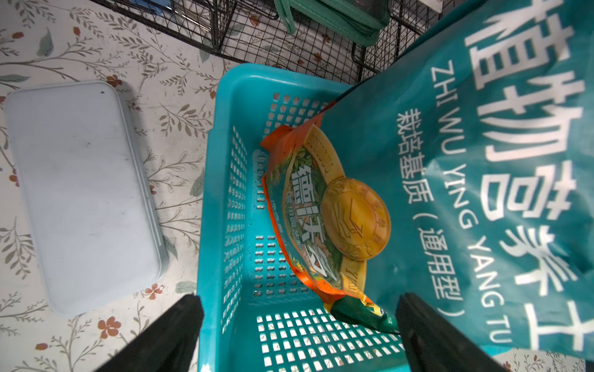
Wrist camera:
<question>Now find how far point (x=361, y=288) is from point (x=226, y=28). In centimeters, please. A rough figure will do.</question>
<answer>~34 centimeters</answer>
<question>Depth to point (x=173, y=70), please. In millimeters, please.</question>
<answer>~266 millimeters</answer>
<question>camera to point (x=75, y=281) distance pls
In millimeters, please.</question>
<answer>~186 millimeters</answer>
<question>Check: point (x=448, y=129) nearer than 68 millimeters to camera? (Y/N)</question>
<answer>N</answer>
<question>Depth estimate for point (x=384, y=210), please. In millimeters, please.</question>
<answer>~123 millimeters</answer>
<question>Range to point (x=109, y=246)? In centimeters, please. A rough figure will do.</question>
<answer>~20 centimeters</answer>
